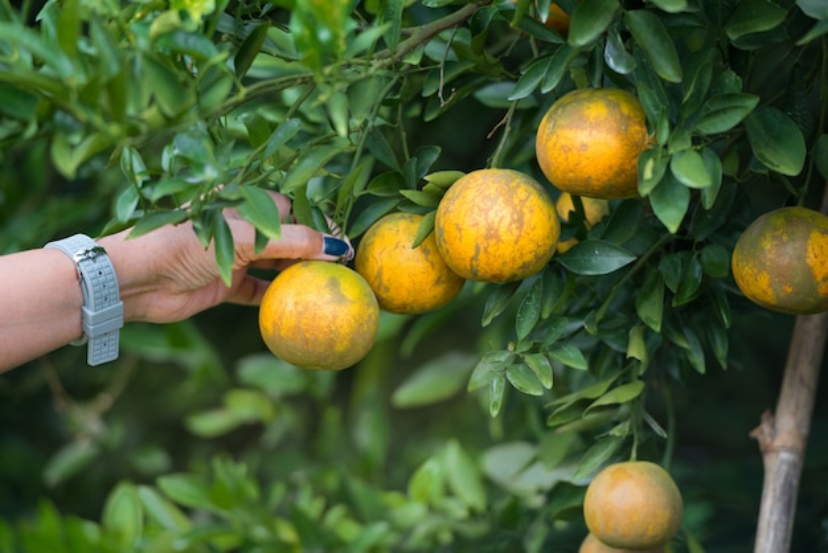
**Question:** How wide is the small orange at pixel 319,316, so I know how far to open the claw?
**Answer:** 2.5 inches.

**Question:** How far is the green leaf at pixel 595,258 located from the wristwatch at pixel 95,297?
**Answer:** 11.4 inches.

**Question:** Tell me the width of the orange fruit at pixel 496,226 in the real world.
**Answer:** 2.5 inches.

